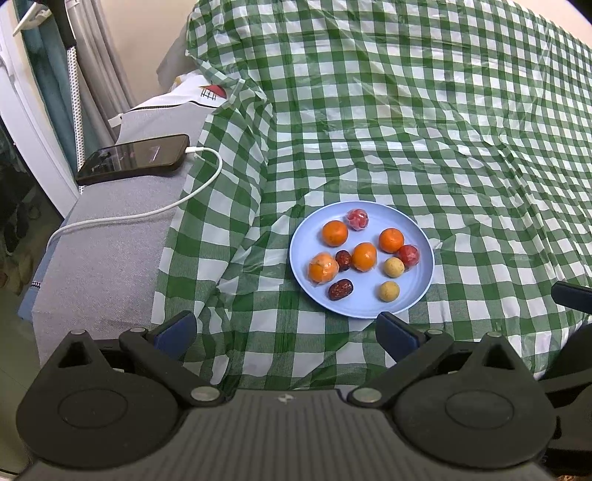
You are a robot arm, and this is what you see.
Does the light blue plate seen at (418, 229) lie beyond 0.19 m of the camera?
yes
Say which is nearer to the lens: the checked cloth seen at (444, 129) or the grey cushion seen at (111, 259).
the grey cushion
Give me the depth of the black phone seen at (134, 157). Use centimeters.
30.5 cm
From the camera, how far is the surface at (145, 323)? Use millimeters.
199 mm
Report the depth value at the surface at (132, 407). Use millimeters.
48 mm
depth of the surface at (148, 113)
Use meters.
0.397 m
